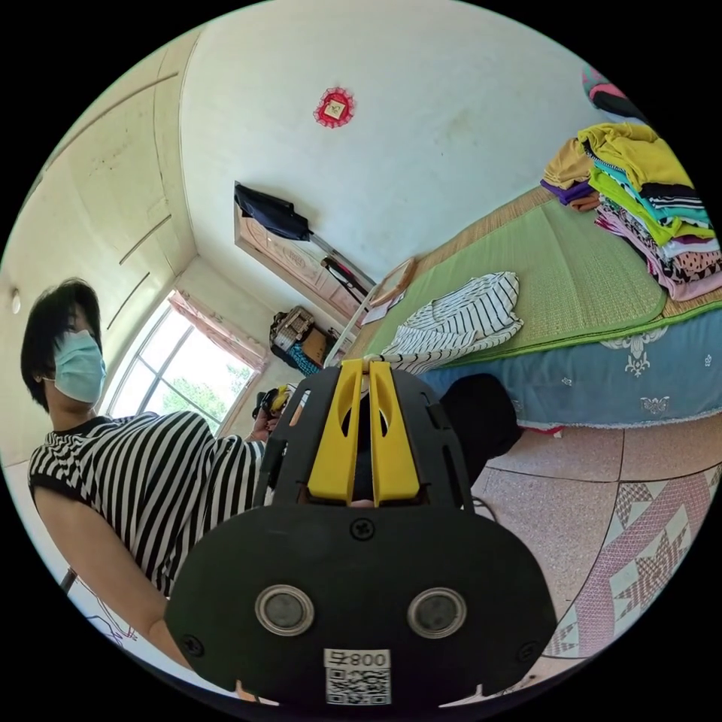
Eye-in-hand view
front-most of pixel (520, 370), pixel (289, 329):
Pixel (520, 370).
front-most of pixel (505, 481), pixel (277, 350):
Pixel (505, 481).
front-most of pixel (298, 292), pixel (353, 551):
Pixel (353, 551).
lens-to-pixel (225, 295) distance:
340 centimeters.
straight-line distance pixel (298, 292) to pixel (520, 370):
298 centimeters.
